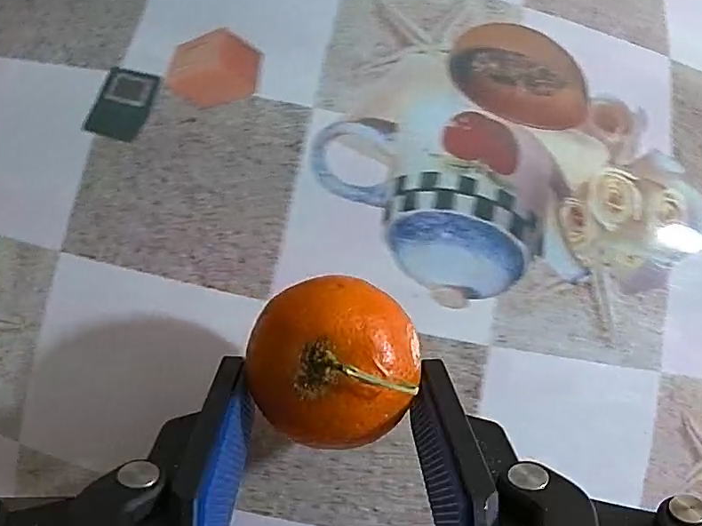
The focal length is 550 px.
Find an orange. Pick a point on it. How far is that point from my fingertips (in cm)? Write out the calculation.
Where the fingertips would meet: pixel (324, 369), depth ≈ 13.1 cm
Orange: pixel (333, 350), depth ≈ 9.5 cm
Ahead = object depth - fingertip depth = 9.5 - 13.1 = -3.6 cm
Right of the fingertips ≈ 0.2 cm
Down from the fingertips ≈ -1.3 cm
Total distance = sqrt(ahead^2 + right^2 + down^2) = sqrt((-3.6)^2 + 0.2^2 + (-1.3)^2) = 3.8 cm
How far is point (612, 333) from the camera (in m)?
0.157
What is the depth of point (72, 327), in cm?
14.8
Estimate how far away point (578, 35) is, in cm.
18.1
